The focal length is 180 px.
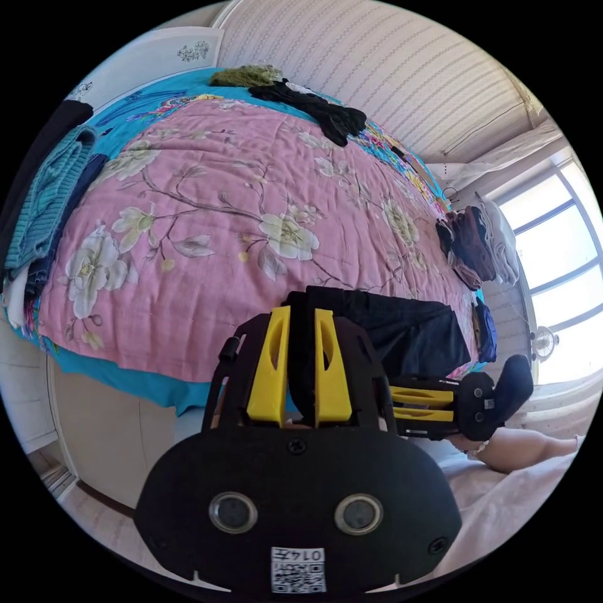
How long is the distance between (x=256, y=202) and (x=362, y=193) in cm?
37.6

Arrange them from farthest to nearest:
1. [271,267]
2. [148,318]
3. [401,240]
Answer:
[401,240], [271,267], [148,318]

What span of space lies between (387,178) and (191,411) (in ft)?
3.258

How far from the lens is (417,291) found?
1.484 ft

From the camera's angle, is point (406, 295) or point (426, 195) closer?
point (406, 295)

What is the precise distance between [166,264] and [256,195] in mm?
202

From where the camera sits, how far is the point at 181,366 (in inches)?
7.79

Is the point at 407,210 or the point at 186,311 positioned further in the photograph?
the point at 407,210

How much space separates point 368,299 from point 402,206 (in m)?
0.556

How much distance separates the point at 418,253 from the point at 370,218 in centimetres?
22.1

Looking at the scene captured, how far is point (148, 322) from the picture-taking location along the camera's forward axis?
0.180 m

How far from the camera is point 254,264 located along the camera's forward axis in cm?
26.0

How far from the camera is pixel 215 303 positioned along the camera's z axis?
0.223 meters

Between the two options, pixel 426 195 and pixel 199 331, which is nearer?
pixel 199 331

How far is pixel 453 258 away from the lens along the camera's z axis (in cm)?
65.4

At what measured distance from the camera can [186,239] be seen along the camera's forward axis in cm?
21.8

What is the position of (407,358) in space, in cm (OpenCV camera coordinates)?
(22.6, 11.1, 33.9)

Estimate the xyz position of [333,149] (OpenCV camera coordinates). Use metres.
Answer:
(0.106, -0.574, 0.485)

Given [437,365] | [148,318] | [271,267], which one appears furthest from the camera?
[437,365]

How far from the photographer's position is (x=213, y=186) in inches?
9.91

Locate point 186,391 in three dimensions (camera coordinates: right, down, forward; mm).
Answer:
(-174, 124, 209)

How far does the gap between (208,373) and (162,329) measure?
86 mm

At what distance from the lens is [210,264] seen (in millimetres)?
229
